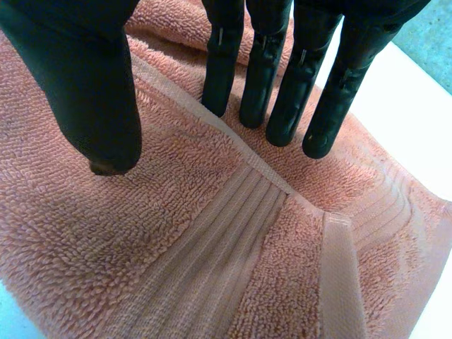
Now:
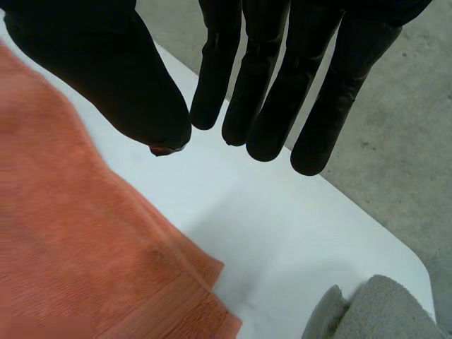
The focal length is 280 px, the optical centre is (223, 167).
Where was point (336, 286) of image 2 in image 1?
out of view
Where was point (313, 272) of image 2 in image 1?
out of view
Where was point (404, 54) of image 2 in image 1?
out of view
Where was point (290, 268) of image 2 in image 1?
out of view
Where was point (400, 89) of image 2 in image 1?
out of view
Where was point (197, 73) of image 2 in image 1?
hidden
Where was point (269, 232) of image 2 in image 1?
out of view
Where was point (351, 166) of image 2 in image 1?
out of view
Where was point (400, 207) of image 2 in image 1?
out of view
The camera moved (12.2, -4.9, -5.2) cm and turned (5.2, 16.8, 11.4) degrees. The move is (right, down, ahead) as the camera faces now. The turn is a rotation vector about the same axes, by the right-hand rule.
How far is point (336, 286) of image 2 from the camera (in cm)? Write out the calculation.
In image 1: out of view, so can't triangulate
Depth ≈ 35.2 cm
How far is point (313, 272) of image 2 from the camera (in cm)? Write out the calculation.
In image 1: out of view, so can't triangulate
Depth ≈ 35.4 cm
